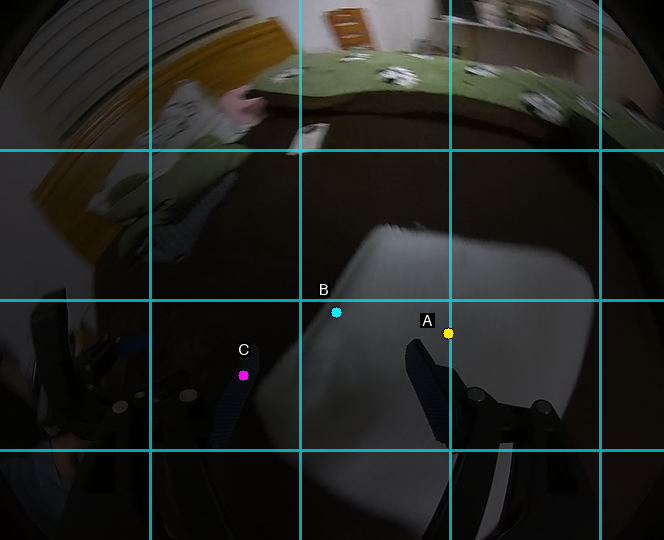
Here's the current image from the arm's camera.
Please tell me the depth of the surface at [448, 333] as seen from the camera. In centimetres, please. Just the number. 24.9
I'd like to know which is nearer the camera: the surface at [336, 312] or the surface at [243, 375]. surface at [243, 375]
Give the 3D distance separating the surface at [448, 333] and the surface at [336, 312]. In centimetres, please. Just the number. 13.3
